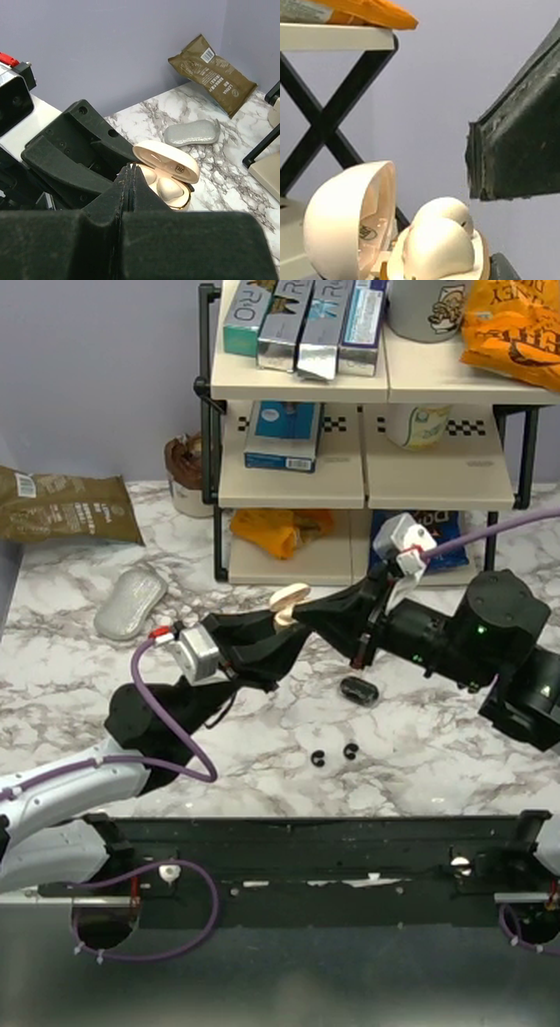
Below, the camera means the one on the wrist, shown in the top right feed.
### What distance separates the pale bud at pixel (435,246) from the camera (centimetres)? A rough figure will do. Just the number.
11

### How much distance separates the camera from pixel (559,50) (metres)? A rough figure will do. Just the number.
0.12

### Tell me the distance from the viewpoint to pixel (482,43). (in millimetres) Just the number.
821

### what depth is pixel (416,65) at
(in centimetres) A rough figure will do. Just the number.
90

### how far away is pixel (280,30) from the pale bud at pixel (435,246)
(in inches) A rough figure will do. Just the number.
15

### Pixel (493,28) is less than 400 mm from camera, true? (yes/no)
no

